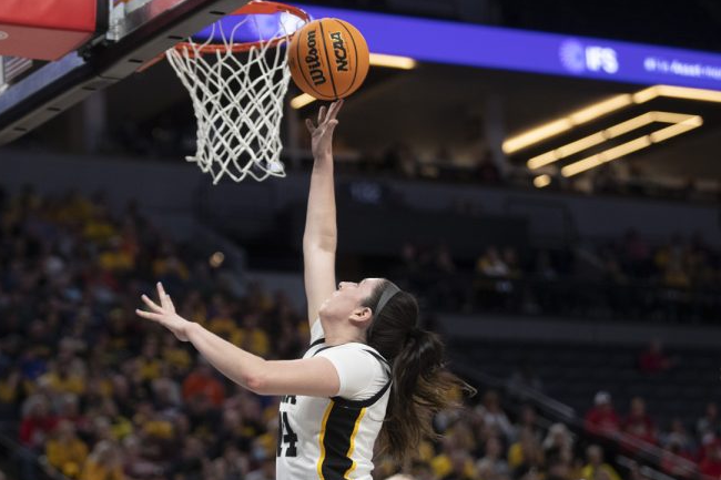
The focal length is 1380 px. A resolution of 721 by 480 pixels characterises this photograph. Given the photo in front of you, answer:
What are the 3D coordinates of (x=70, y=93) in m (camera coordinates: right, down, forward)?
(-1.19, -0.60, 5.64)

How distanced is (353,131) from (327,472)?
75.0 feet

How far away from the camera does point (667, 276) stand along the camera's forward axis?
2308 cm

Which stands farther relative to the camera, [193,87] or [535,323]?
[535,323]

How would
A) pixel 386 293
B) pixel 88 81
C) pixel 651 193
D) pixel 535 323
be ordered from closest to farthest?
pixel 386 293
pixel 88 81
pixel 535 323
pixel 651 193

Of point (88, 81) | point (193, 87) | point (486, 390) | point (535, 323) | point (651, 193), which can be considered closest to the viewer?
point (88, 81)

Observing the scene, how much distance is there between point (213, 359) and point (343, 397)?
0.55m

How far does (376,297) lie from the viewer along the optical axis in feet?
15.2

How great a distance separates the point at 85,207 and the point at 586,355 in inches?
309

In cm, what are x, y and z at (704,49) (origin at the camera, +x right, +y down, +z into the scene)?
(539, -298, 2180)

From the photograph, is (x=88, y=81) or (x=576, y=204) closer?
(x=88, y=81)

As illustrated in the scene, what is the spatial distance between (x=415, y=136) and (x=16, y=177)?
396 inches

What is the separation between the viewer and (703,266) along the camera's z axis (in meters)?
23.6

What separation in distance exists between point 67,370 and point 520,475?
5050 millimetres

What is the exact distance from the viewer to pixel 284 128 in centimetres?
2380

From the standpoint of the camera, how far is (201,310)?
16028mm

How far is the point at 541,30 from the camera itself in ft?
68.3

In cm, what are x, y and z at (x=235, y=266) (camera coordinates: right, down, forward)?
(-180, 38, 1987)

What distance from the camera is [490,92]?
2508 centimetres

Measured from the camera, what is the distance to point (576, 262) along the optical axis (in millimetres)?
23514

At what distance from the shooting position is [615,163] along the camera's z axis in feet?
92.9

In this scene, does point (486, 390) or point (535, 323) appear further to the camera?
point (535, 323)

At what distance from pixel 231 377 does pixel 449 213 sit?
1829cm
